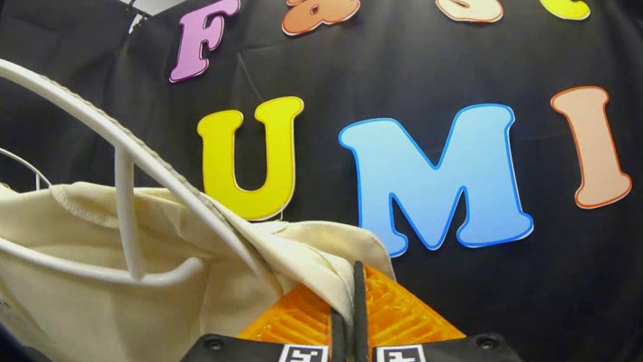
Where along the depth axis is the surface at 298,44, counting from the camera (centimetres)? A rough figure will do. 69 centimetres
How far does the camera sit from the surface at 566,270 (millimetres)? 432 millimetres
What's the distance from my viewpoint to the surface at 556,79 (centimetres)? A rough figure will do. 47 centimetres
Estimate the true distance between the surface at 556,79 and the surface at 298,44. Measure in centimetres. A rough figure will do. 68 centimetres
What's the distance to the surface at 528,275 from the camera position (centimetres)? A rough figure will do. 46 centimetres
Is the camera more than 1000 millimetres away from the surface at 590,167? no
